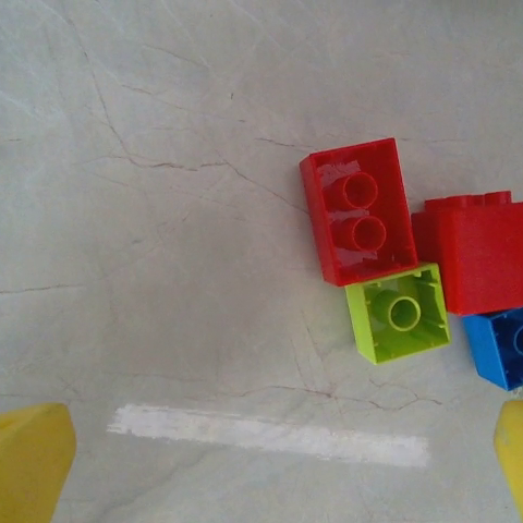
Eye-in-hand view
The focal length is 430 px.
Turn this picture upside down. Is the blue brick located at <520, 345> then on the left or right of the red lego located at <355, 193>?

left

If a wiper moved rightward across the whole photo, which would it pass later, the blue brick located at <520, 345> or the red lego located at <355, 193>?

the blue brick

